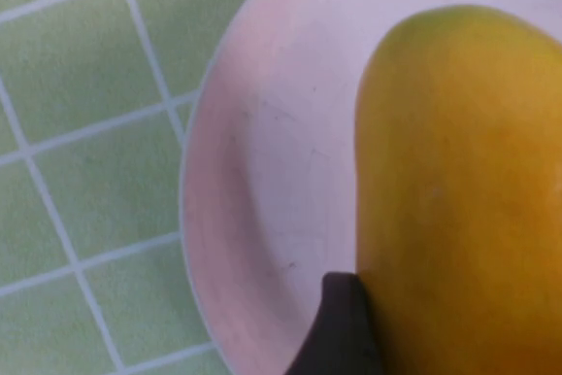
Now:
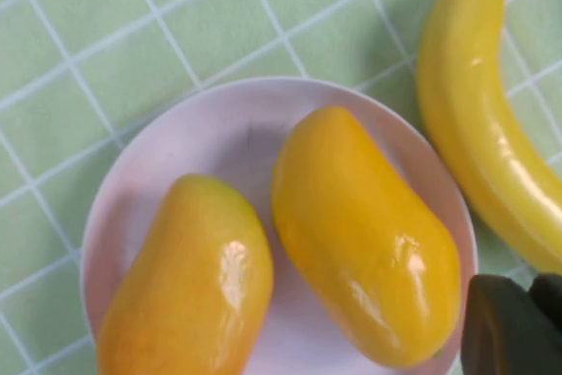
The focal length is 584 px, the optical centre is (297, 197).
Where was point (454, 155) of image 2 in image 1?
out of view
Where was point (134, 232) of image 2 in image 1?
[270, 89]
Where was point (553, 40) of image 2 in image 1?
out of view
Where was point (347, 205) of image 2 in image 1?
out of view
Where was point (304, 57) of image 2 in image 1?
out of view
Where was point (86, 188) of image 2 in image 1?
[205, 2]
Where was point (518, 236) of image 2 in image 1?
out of view
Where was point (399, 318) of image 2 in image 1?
out of view
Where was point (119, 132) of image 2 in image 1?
out of view
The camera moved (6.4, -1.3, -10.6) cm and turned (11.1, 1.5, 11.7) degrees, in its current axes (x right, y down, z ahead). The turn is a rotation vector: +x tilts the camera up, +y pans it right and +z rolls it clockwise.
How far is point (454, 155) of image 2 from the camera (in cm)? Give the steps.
Same point in image 1: out of view, so can't triangulate
Depth by eye: about 26.3 cm
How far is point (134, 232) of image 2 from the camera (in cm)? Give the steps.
Same point in image 1: (270, 89)
Lens distortion: small
With the camera's turn undone = (270, 89) rotated by (-11.1, -1.5, -11.7) degrees = (246, 212)
Parallax in x = 246 - 134 = 112 px
Pixels from centre = 246 - 297 = -51 px
Depth = (focal length * move right - pixels from centre * move ahead) / parallax = (584 * 6.4 - (-51) * (-10.6)) / 112 = (3737.6 - 540.6) / 112 = 3197 / 112 = 28.5 cm
